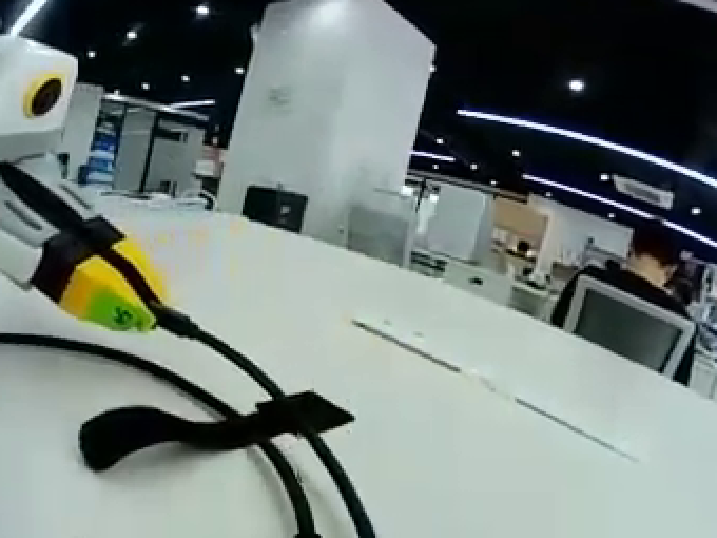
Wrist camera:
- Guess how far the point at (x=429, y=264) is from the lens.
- 98.4 in
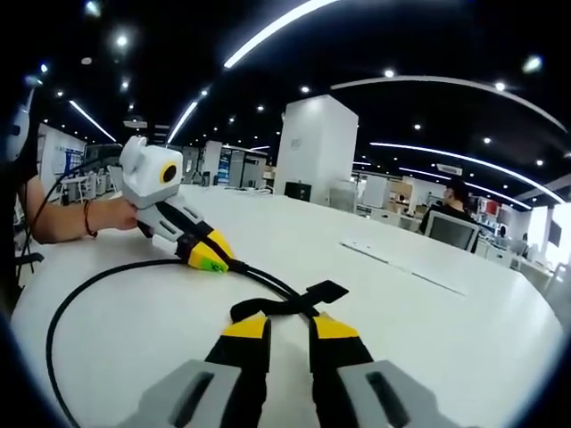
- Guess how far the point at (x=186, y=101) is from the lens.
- 125.7 in
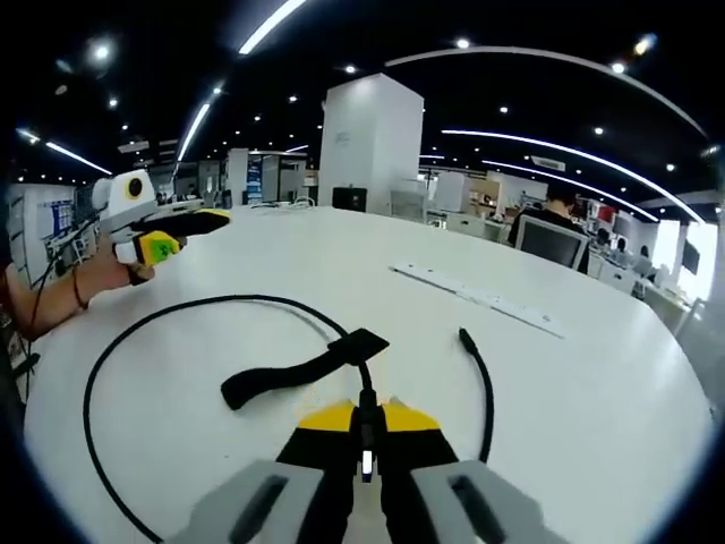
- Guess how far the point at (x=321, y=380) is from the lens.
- 6.2 in
